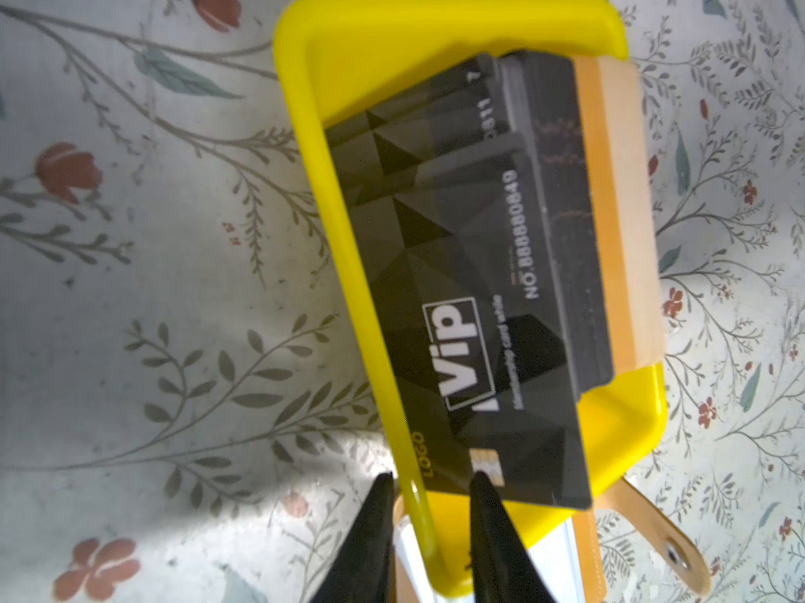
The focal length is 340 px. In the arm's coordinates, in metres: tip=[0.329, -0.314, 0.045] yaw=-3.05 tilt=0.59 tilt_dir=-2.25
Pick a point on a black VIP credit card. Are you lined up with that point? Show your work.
Black VIP credit card: pixel (479, 68)
Where the gripper would land: (417, 483)
Gap right in the image ≈ 0.006 m
Gap up in the image ≈ 0.100 m
Image right, in the arm's axes = (cos(yaw), sin(yaw)) = (cos(-3.05), sin(-3.05)) = (-0.996, -0.091)
Image up, in the arm's axes = (-sin(yaw), cos(yaw)) = (0.091, -0.996)
Move = gap right × image right + gap up × image up = 0.006 × (-0.996, -0.091) + 0.100 × (0.091, -0.996) = (0.003, -0.100) m
New position = tip + move = (0.329, -0.314) + (0.003, -0.100) = (0.332, -0.414) m
Distance to move = √(0.003² + (-0.100)²) = 0.100 m
Lined up (within 0.02 m)? 0.100 ≥ 0.02, so no
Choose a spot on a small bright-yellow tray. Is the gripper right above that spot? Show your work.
Small bright-yellow tray: pixel (356, 44)
Where the gripper would land: (417, 483)
Gap right in the image ≈ -0.021 m
Gap up in the image ≈ 0.100 m
Image right, in the arm's axes = (cos(yaw), sin(yaw)) = (cos(-3.05), sin(-3.05)) = (-0.996, -0.091)
Image up, in the arm's axes = (-sin(yaw), cos(yaw)) = (0.091, -0.996)
Move = gap right × image right + gap up × image up = -0.021 × (-0.996, -0.091) + 0.100 × (0.091, -0.996) = (0.030, -0.098) m
New position = tip + move = (0.329, -0.314) + (0.030, -0.098) = (0.359, -0.412) m
Distance to move = √(0.030² + (-0.098)²) = 0.102 m
Lined up (within 0.02 m)? 0.102 ≥ 0.02, so no
